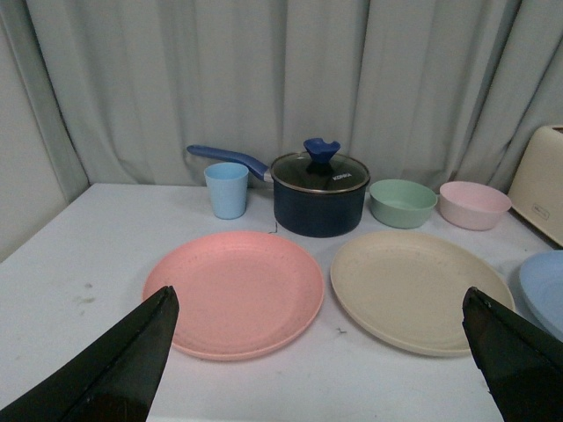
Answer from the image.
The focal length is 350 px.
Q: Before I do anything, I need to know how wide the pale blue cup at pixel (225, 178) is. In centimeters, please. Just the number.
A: 6.4
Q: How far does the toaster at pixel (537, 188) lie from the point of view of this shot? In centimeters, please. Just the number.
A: 60.5
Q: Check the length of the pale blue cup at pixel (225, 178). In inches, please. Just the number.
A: 4.0
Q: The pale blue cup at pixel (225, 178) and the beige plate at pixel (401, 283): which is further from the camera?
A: pale blue cup
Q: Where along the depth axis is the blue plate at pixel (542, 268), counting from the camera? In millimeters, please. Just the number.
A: 499
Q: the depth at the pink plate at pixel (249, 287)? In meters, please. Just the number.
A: 0.469
